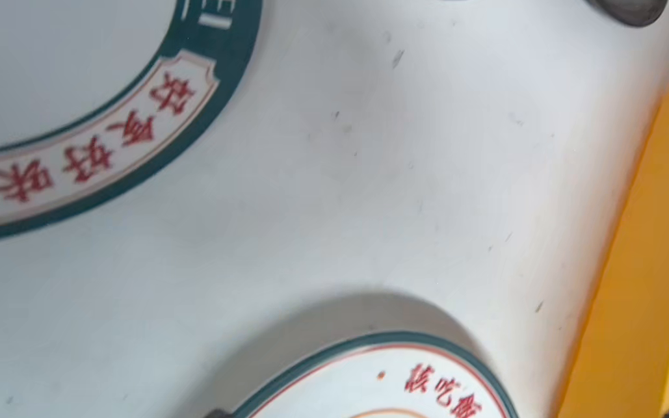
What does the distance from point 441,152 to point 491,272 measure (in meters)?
0.069

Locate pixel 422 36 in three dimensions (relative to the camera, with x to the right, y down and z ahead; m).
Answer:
(0.046, -0.084, 0.220)

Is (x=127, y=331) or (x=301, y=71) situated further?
(x=301, y=71)

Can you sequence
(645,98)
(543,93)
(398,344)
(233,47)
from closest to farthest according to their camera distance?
(233,47)
(398,344)
(543,93)
(645,98)

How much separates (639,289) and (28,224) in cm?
27.2

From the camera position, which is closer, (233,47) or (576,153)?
(233,47)

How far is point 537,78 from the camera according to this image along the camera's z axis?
252 millimetres

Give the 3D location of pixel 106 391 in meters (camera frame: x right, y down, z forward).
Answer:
(-0.070, 0.054, 0.168)

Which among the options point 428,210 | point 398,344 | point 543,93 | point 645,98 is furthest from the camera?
point 645,98

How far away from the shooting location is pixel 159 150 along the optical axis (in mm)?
160

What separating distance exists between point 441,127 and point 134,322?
151 millimetres

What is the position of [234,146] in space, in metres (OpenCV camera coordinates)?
(-0.036, -0.023, 0.185)

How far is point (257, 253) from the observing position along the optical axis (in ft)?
0.613

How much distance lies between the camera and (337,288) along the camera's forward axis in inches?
7.82

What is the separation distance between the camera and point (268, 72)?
19.1 cm

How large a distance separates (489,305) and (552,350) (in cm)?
5.8

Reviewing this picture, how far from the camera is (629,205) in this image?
10.70 inches

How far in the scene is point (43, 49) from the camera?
0.165 metres

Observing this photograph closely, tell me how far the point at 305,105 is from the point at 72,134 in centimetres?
7.9

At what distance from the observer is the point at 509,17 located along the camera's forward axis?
0.802 ft

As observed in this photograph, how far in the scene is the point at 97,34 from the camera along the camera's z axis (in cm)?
17.0

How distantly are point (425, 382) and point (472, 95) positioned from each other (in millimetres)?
141
